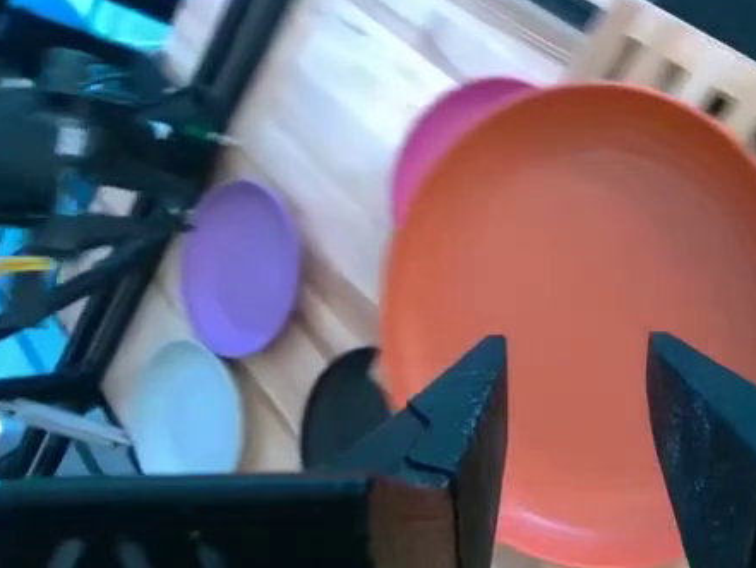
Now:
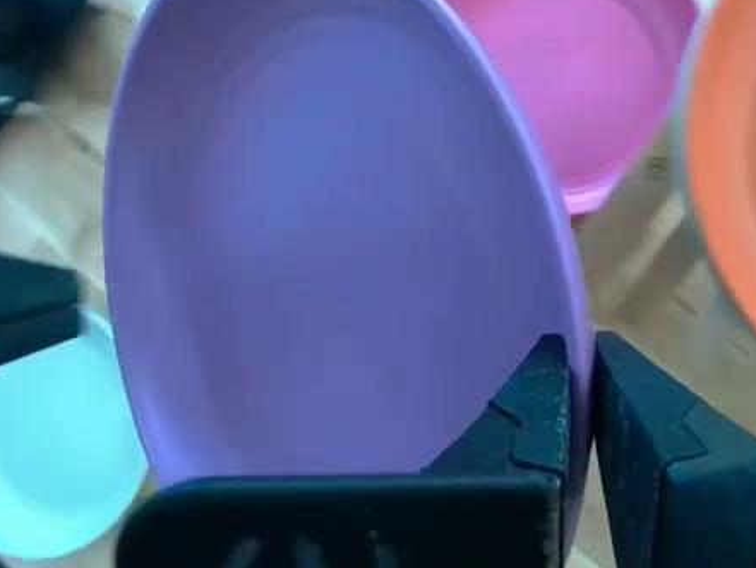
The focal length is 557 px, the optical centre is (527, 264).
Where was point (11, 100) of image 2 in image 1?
[180, 210]
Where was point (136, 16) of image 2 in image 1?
[245, 150]
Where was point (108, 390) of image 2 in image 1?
[224, 404]
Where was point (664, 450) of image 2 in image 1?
on the gripper
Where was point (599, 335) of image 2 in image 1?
on the gripper
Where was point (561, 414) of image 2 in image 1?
on the gripper
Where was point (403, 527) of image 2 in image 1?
on the gripper
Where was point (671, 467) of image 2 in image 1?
on the gripper
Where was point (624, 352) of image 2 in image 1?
on the gripper
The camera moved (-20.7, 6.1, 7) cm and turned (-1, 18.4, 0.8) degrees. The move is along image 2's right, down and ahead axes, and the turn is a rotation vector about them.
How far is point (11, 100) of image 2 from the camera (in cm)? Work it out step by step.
Same point in image 1: (180, 210)
Lens distortion: small
With the camera's turn undone = (180, 210) rotated by (1, -18.4, -0.8) degrees = (-147, 189)
Disparity in x = -147 − 11 = -158 px
Pixels from centre = -147 − 527 = -674 px
Depth = (focal length × move right − pixels from centre × move ahead) / disparity = (557 × (-20.7) − (-674) × 7) / (-158) = (-11529.9 − (-4718)) / (-158) = -6811.9 / (-158) = 43.1 cm
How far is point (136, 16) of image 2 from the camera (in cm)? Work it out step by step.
Same point in image 1: (245, 150)
Lens distortion: small
With the camera's turn undone = (245, 150) rotated by (1, -18.4, -0.8) degrees = (-39, 114)
Disparity in x = -39 − 136 = -175 px
Pixels from centre = -39 − 527 = -566 px
Depth = (focal length × move right − pixels from centre × move ahead) / disparity = (557 × (-20.7) − (-566) × 7) / (-175) = (-11529.9 − (-3962)) / (-175) = -7567.9 / (-175) = 43.2 cm
